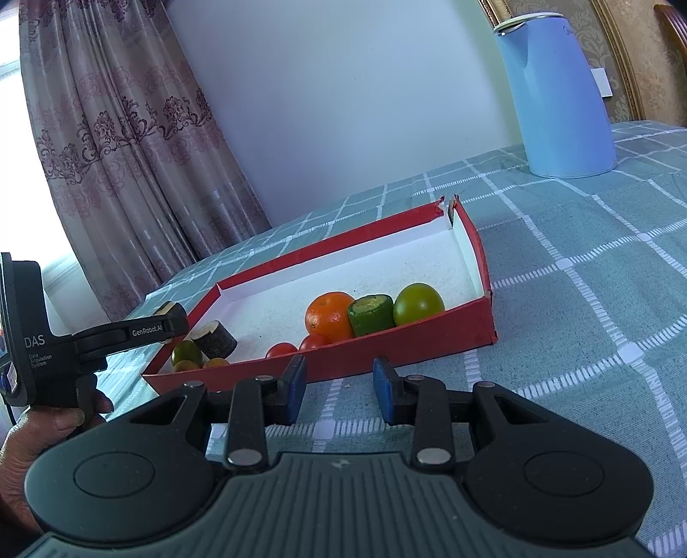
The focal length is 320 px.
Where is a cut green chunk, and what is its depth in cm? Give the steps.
Position in the image: (372, 314)
Endpoints: (349, 320), (393, 307)
Span in pixels = sqrt((393 - 349)^2 + (320 - 307)^2) = 46 px
Actual span ≈ 3.1 cm
Depth = focal length * actual span / span in pixels = 320 * 3.1 / 46 = 21.6 cm
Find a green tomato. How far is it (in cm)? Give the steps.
Position in the image: (419, 304)
Endpoints: (393, 308), (439, 295)
Span in pixels = sqrt((439 - 393)^2 + (308 - 295)^2) = 48 px
Actual span ≈ 3.1 cm
Depth = focal length * actual span / span in pixels = 320 * 3.1 / 48 = 20.7 cm
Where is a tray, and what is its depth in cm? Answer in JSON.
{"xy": [481, 253], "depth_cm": 20.4}
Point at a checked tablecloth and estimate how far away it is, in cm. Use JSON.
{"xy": [601, 301], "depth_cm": 15.4}
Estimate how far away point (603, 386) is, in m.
0.111
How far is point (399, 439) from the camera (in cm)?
14.8
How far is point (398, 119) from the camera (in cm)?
100.5
